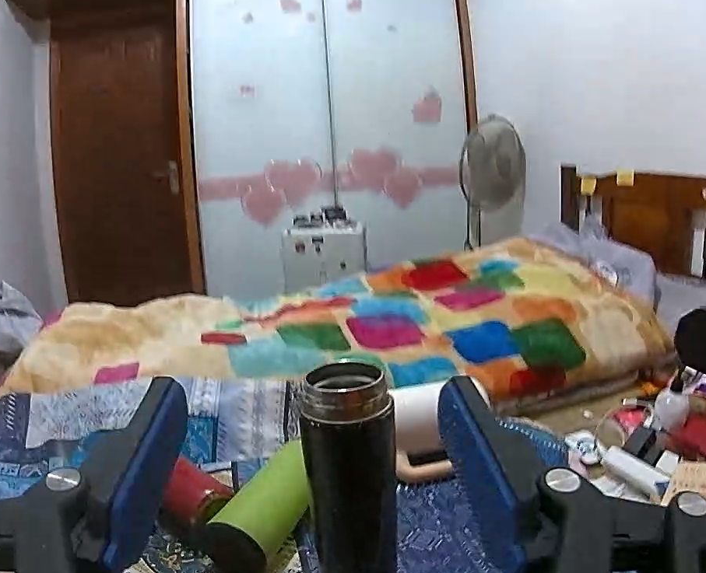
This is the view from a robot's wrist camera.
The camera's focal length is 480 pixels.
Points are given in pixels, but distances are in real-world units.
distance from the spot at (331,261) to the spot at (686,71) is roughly 1.6 m
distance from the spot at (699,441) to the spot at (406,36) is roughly 2.3 m
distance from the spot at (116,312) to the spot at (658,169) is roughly 1.7 m
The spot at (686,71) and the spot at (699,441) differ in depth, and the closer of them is the spot at (699,441).
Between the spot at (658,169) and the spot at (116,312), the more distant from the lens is the spot at (658,169).
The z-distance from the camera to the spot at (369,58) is 2.3 m.
